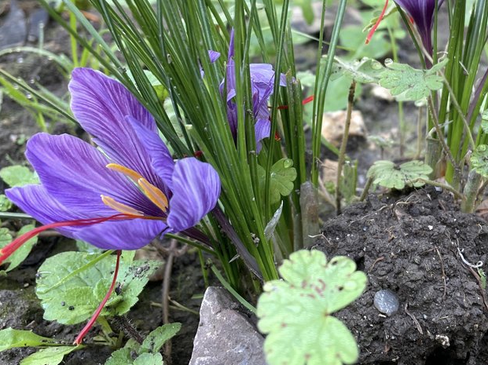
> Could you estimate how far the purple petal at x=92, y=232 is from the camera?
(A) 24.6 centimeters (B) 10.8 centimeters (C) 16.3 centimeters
(C) 16.3 centimeters
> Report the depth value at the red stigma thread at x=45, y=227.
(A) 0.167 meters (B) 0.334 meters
(A) 0.167 meters
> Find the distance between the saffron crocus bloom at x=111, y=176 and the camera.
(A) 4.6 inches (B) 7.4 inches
(B) 7.4 inches
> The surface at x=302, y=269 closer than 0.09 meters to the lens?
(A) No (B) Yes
(A) No
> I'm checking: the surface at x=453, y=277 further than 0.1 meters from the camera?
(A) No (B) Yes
(B) Yes
